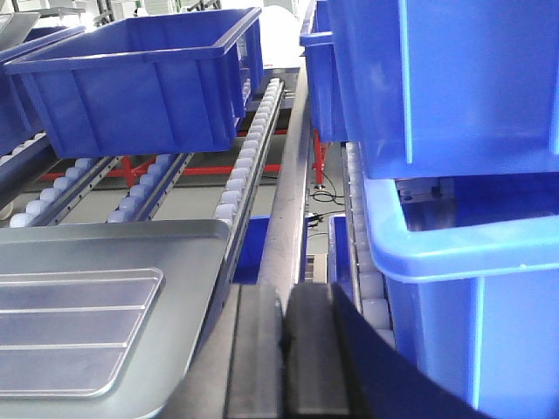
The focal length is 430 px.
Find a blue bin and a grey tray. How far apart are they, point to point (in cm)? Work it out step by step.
Blue bin: pixel (158, 83), depth: about 65.6 cm
Grey tray: pixel (187, 249), depth: about 44.9 cm
Offset across the image: about 24.3 cm
Depth offset = 65.6 - 44.9 = 20.7 cm
Total distance = sqrt(offset across the image^2 + depth offset^2) = sqrt(24.3^2 + 20.7^2) = 31.9 cm
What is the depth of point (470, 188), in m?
0.516
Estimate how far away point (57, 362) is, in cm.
33.4
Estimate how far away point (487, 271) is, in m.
0.187
